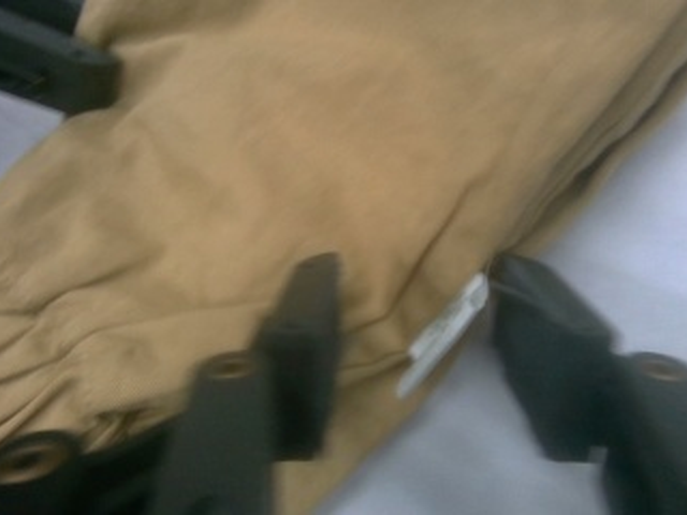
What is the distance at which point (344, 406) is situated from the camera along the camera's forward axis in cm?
9.3

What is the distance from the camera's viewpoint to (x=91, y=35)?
16.3 centimetres

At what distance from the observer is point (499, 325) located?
8.9cm

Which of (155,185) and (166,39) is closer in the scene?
(155,185)

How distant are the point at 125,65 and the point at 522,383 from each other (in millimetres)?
146

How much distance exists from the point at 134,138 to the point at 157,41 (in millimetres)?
38

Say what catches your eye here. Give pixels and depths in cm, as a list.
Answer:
- small white label (447, 329): 8.8 cm

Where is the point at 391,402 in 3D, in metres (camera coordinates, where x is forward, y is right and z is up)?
(0.094, 0.010, -0.029)

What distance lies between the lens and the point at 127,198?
0.418ft

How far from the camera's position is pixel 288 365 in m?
0.072

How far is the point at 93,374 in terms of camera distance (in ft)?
0.331

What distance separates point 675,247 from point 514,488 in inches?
2.80

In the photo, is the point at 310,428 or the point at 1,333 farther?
the point at 1,333

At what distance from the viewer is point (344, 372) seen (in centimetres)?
9.1

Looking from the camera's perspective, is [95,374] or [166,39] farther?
[166,39]

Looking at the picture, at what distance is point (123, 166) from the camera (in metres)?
0.133

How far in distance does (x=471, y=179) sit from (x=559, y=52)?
31mm

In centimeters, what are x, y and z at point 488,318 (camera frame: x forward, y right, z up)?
(9.4, 3.0, -1.3)
